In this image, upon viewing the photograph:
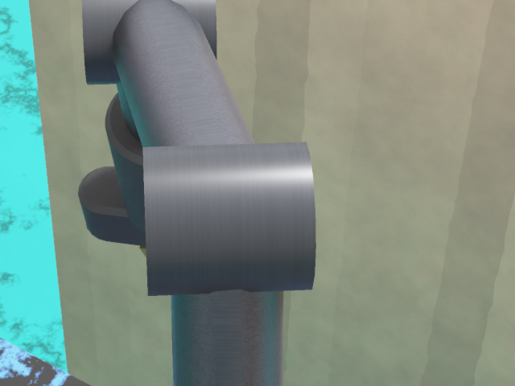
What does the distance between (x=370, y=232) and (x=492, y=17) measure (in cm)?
25.2

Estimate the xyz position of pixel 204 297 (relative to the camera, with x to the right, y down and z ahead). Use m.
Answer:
(-0.020, 0.039, 0.573)

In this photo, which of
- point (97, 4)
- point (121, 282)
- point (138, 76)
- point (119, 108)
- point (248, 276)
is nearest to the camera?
point (248, 276)

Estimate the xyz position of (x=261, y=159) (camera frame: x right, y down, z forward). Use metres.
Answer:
(0.002, -0.012, 0.562)

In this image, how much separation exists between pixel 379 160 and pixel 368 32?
0.114 m

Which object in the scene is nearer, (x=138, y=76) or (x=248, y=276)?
(x=248, y=276)

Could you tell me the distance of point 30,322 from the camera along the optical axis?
196.2 cm

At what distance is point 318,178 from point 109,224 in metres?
0.323

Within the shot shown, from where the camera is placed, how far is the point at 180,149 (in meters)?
0.570

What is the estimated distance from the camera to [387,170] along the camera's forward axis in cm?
110.6

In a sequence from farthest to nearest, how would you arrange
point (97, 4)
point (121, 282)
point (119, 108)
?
point (121, 282) → point (119, 108) → point (97, 4)

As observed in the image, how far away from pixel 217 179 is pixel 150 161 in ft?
0.085

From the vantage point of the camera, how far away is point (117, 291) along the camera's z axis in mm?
1410

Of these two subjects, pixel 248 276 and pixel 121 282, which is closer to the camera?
pixel 248 276

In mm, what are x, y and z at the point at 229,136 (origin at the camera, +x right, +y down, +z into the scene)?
(-11, -22, 593)

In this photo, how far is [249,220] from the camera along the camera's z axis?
552 millimetres

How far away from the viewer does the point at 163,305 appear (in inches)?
54.43

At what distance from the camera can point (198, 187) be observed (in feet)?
1.815

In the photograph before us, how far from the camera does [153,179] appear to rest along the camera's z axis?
55.4 centimetres

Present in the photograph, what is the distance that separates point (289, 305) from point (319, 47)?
29.1 centimetres

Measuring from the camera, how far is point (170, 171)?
55.7 centimetres

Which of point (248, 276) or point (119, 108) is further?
point (119, 108)

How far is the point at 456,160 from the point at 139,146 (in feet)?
1.132
